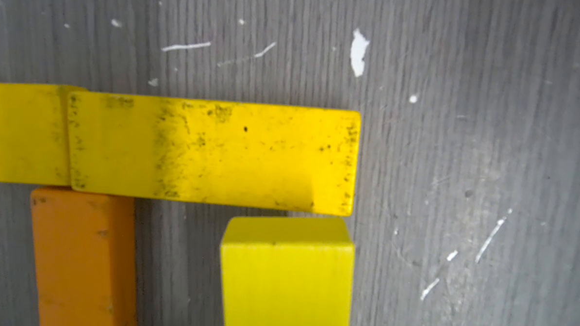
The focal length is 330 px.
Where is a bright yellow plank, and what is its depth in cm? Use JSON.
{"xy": [235, 154], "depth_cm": 9.7}
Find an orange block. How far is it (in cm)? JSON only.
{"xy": [83, 224], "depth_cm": 10.5}
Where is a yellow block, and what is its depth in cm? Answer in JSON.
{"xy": [287, 259], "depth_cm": 7.1}
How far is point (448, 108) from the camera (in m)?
0.104
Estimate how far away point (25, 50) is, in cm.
11.2
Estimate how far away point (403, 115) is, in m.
0.105
